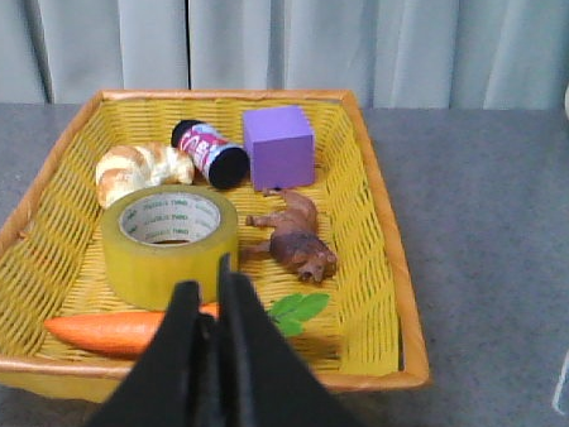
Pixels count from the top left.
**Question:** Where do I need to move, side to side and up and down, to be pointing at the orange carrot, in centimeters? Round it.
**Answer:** 6 centimetres to the left and 19 centimetres down

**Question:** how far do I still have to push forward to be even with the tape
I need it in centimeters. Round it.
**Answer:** 39 centimetres

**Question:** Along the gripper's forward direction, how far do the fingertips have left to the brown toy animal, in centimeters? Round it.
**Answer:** 34 centimetres

